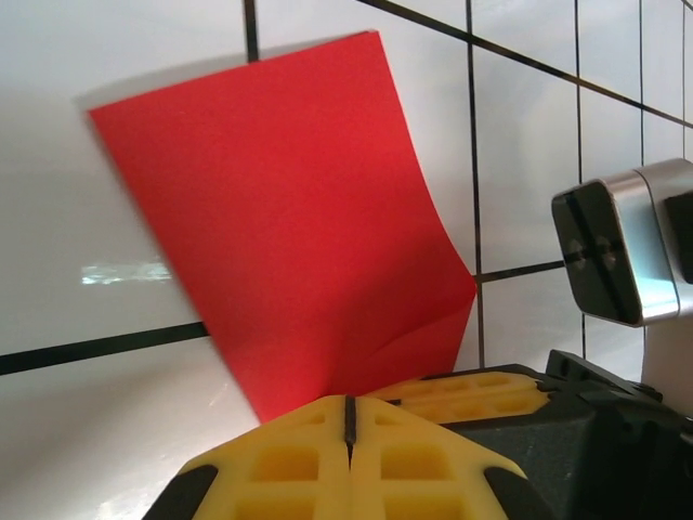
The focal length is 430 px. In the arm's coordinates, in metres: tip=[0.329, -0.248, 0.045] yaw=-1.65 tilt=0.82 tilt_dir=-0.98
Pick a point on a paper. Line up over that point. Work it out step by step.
Paper: at (292, 239)
Going straight down, the gripper lands at: (269, 384)
Error right in the picture: about 0.008 m
Error up in the picture: about 0.041 m
Picture right, in the arm's axes = (cos(yaw), sin(yaw)) = (cos(-1.65), sin(-1.65)) = (-0.079, -0.997)
Picture up, in the arm's axes = (-sin(yaw), cos(yaw)) = (0.997, -0.079)
Move = error right * picture right + error up * picture up = 0.008 * (-0.079, -0.997) + 0.041 * (0.997, -0.079) = (0.040, -0.011) m
Target = tip + move = (0.329, -0.248) + (0.040, -0.011) = (0.369, -0.259) m
Distance to move = sqrt(0.040^2 + (-0.011)^2) = 0.041 m
Lined up before moving (within 0.02 m)? 0.041 >= 0.02, so no
